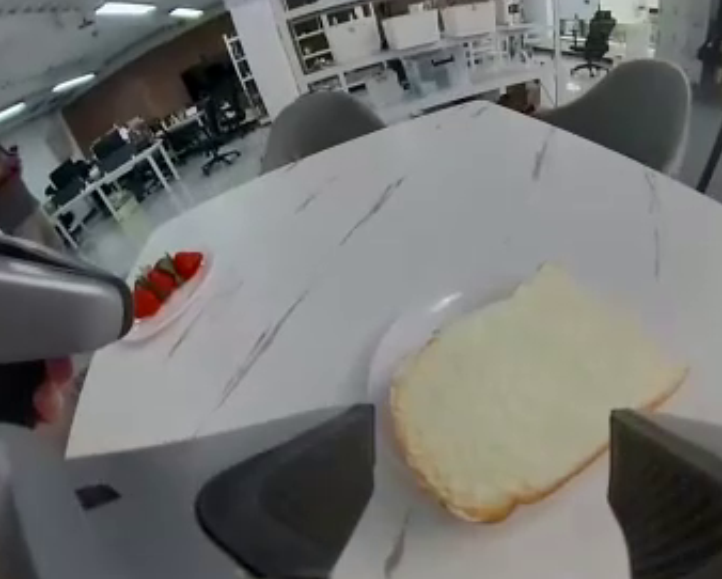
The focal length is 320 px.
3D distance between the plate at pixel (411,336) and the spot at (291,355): 10cm
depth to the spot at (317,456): 7cm
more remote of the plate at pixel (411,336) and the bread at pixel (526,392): The plate
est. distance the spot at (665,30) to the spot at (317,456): 559cm
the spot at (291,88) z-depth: 184cm
